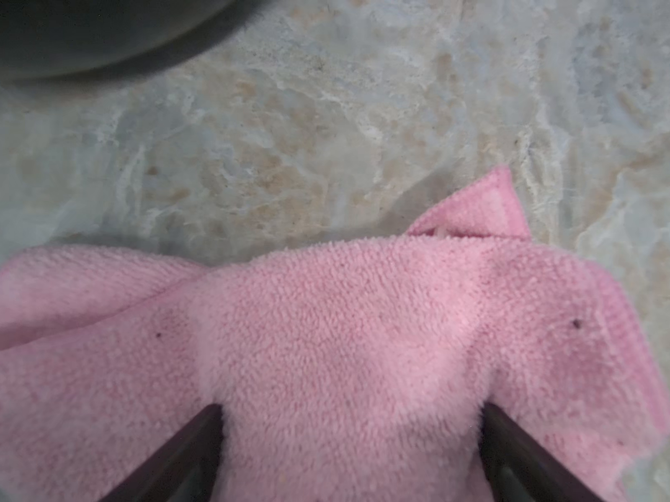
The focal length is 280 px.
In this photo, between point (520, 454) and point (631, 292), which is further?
point (631, 292)

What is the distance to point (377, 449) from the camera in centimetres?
8.1

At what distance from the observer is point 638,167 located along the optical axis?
0.12 metres

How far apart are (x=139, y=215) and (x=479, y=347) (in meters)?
0.14

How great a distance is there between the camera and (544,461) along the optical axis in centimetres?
6.1

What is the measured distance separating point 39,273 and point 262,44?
127 mm

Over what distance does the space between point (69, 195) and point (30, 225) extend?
0.059 ft

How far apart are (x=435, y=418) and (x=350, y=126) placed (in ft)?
0.37

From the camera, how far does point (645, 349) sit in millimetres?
76

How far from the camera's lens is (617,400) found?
2.92 inches

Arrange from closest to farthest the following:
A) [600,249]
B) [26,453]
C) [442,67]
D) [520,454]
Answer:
[520,454]
[26,453]
[600,249]
[442,67]

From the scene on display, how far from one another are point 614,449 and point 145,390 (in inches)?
5.65

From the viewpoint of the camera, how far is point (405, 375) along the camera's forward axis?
8.4 cm

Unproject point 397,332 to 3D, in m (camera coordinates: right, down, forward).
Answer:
(0.020, 0.024, 0.086)

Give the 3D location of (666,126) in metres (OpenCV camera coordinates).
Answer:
(0.157, -0.055, 0.124)

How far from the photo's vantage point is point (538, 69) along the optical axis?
0.440 ft

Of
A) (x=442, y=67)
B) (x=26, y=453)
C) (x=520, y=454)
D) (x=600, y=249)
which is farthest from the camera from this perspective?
(x=442, y=67)

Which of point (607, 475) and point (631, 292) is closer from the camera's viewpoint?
point (607, 475)

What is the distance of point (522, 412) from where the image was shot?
0.263 ft

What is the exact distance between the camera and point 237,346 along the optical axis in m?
0.09

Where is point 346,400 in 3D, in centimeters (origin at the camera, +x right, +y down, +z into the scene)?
(0.4, 4.2, 8.4)

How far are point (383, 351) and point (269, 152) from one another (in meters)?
0.09
